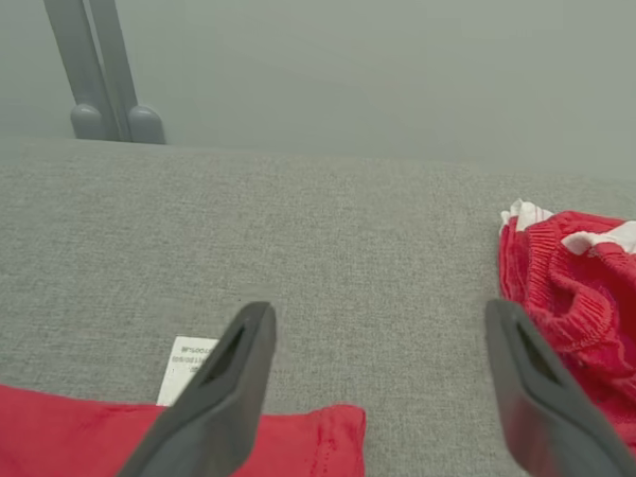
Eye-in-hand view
Relative to the camera, the spot at 417,37 sits at a depth of 62.3 centimetres.
The distance between the camera and the spot at 559,32 comes out to 60.8 centimetres.
Measured from the camera, the spot at 166,335 is 24.5 centimetres away.
As the crow flies, the spot at 65,72 to the spot at 166,335 is 55.2 centimetres.
The spot at 65,72 is at a depth of 67.8 centimetres.
In camera coordinates, the spot at 510,268 has a depth of 28.0 centimetres.
